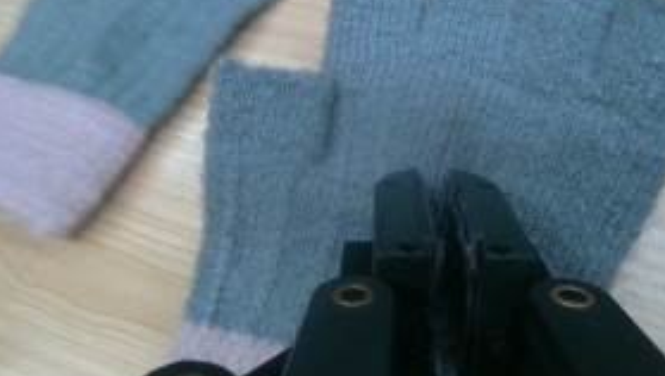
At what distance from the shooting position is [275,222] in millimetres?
105

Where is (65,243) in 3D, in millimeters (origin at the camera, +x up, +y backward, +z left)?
(-21, -202, 99)

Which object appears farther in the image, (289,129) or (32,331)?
(32,331)

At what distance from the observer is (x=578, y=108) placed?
0.09 m

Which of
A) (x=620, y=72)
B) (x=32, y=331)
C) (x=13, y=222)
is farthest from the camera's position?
(x=13, y=222)

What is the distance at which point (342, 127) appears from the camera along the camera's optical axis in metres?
0.10

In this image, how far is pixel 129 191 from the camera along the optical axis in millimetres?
208

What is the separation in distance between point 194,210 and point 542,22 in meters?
0.15

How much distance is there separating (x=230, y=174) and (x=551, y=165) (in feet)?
0.20

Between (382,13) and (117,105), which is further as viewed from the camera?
(117,105)

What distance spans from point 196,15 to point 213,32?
13mm

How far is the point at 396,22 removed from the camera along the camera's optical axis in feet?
0.33

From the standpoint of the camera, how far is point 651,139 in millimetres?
85

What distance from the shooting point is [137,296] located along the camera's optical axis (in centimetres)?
18.8

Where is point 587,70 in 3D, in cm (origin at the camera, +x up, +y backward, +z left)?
(2.1, -8.7, -4.5)

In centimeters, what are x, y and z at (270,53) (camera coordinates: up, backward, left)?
(5.8, -22.9, 2.6)

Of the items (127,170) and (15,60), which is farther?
(15,60)

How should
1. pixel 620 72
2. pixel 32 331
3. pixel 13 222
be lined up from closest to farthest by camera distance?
pixel 620 72 < pixel 32 331 < pixel 13 222

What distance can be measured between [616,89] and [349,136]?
0.05 metres

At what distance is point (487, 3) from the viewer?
9.4 cm

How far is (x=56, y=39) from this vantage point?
9.30 inches

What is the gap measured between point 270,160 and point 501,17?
52mm

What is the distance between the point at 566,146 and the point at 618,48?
19 millimetres
